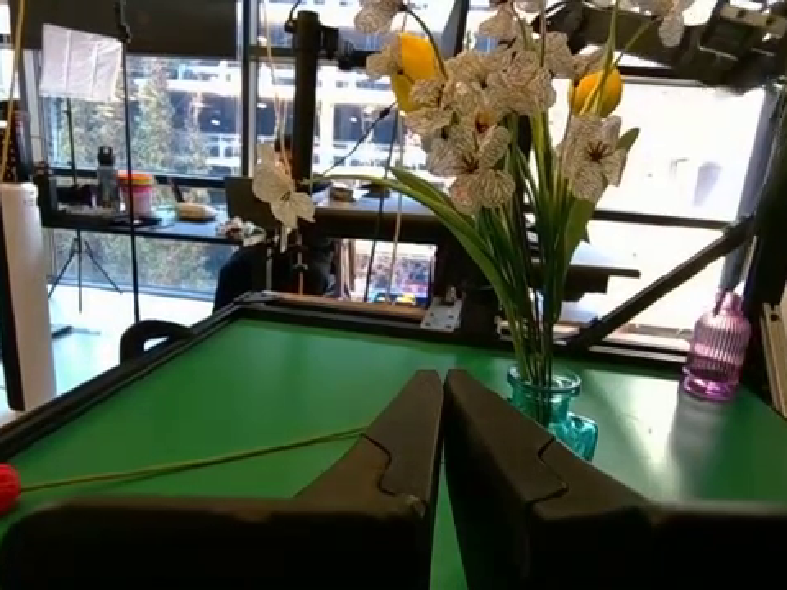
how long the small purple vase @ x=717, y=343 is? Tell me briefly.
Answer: Looks like 5.5 inches.
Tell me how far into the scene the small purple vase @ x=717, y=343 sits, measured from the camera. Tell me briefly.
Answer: Estimated at 25.2 inches.
